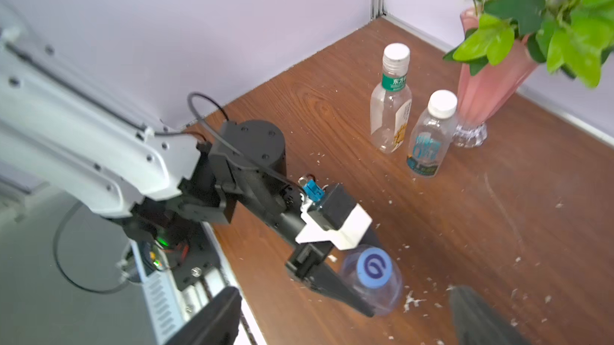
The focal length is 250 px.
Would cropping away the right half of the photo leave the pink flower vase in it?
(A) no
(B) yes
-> A
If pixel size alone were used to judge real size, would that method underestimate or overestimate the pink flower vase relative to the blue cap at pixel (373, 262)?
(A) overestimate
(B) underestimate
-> B
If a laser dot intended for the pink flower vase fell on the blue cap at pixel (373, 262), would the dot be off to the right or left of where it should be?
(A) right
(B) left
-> B
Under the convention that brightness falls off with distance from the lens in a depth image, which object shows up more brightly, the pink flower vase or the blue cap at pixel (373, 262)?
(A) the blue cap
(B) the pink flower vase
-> A
